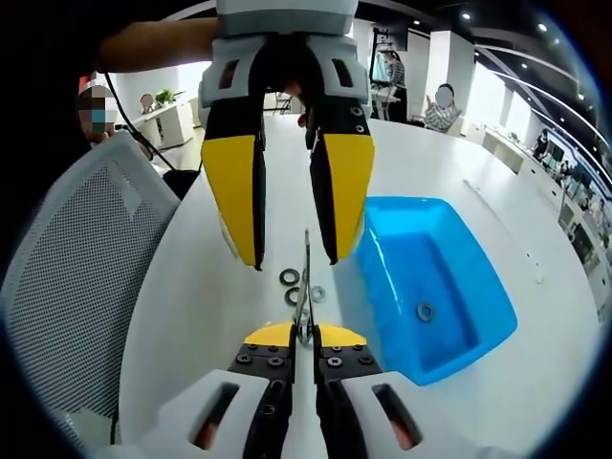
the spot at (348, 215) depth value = 73 mm
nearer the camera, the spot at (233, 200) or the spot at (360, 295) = the spot at (233, 200)
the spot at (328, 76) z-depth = 74 mm
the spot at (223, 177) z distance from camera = 65 mm
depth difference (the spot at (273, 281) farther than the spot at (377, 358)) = 52 mm
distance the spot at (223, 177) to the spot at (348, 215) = 48 mm
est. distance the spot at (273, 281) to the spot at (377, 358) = 115 mm
